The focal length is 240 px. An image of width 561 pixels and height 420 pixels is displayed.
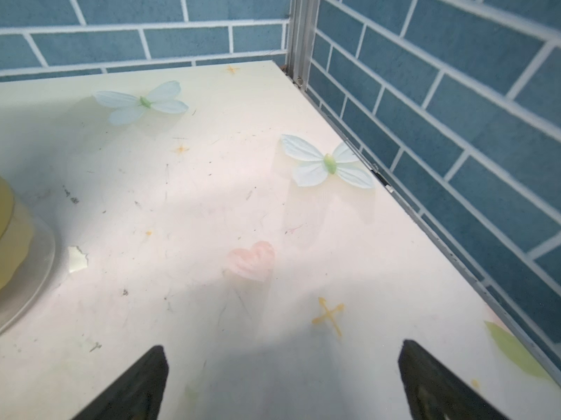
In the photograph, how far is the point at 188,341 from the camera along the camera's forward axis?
147 mm

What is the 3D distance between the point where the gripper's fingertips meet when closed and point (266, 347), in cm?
6.5

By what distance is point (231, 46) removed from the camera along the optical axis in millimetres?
386

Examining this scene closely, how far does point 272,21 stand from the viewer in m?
0.39

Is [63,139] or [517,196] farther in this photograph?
[63,139]

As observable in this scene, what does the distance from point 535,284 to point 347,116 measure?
0.941 feet

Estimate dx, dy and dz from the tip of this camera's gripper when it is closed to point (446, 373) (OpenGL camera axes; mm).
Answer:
(53, 5, 20)

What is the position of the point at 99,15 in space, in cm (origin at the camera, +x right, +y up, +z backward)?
(-22.7, 22.7, -29.7)

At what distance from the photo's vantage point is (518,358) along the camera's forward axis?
16.6cm

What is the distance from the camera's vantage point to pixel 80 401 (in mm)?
124

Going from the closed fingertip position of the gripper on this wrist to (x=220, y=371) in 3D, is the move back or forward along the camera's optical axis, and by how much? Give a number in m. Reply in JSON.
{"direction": "forward", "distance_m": 0.046}

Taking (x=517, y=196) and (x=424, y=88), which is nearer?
(x=517, y=196)

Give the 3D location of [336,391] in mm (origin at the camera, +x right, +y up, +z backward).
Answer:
(33, -102, -140)

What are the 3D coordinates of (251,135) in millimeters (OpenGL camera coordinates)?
(-35, 81, -281)

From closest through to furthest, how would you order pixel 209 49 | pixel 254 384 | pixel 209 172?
pixel 254 384 < pixel 209 172 < pixel 209 49

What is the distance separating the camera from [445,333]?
0.559ft

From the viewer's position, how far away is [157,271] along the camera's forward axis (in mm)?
172

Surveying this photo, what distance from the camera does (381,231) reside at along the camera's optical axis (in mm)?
220

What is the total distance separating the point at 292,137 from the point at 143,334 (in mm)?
234

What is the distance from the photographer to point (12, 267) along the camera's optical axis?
0.13 metres

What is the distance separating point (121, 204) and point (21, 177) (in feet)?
0.32

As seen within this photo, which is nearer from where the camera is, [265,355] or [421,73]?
[265,355]

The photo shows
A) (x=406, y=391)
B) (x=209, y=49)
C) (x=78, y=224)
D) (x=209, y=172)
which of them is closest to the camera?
(x=406, y=391)

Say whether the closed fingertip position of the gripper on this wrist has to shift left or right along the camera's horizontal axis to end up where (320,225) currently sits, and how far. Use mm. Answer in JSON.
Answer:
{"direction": "right", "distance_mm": 38}

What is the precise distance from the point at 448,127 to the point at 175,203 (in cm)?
27.3

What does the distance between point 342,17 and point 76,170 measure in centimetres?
36.9

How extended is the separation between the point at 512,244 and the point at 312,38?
38.5 centimetres
